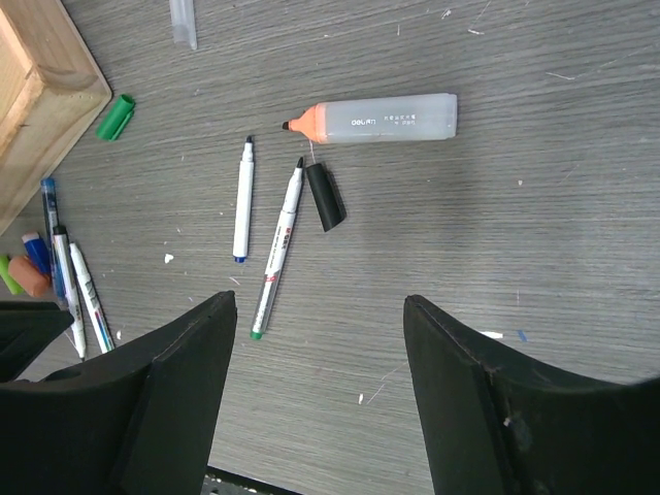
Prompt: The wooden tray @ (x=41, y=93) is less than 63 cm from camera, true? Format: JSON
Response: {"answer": true}

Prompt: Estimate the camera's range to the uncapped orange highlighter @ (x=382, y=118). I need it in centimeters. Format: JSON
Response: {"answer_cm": 22.1}

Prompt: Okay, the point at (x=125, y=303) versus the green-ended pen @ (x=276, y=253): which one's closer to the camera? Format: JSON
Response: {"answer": "green-ended pen @ (x=276, y=253)"}

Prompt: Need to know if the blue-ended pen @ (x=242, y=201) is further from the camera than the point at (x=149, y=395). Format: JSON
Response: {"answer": true}

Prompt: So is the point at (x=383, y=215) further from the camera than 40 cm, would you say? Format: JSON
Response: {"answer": false}

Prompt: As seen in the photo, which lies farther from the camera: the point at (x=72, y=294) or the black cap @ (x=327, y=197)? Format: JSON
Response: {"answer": "point at (x=72, y=294)"}

